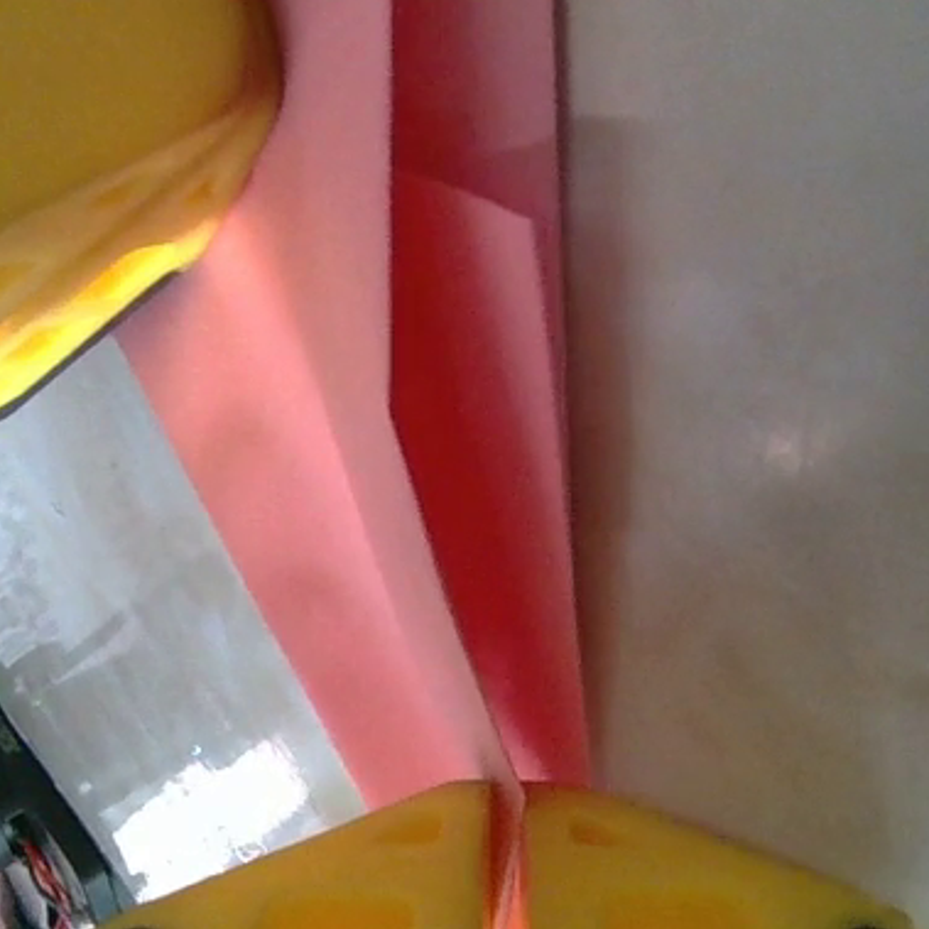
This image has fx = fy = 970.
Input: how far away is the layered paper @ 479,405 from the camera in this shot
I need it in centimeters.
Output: Its depth is about 7.7 cm.
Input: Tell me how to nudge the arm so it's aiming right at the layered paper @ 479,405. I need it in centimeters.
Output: Roughly 0.2 cm to the left and 4.3 cm up.
